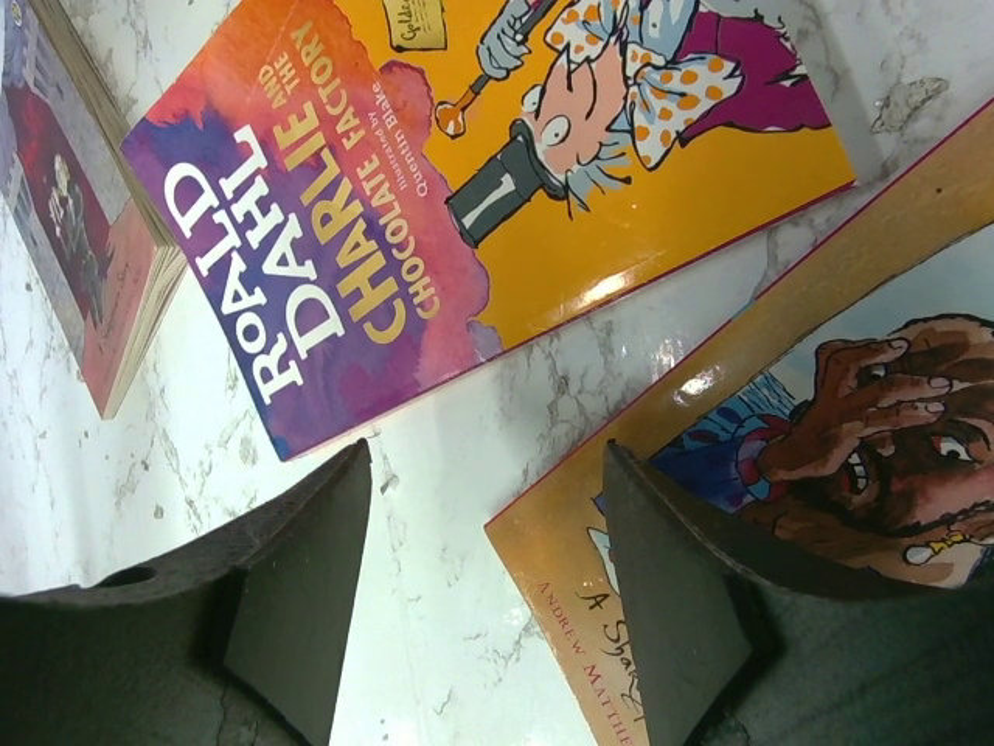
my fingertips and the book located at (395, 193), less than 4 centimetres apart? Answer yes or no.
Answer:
No
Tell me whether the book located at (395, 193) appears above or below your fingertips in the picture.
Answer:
Above
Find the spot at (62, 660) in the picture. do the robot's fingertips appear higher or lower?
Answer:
Higher
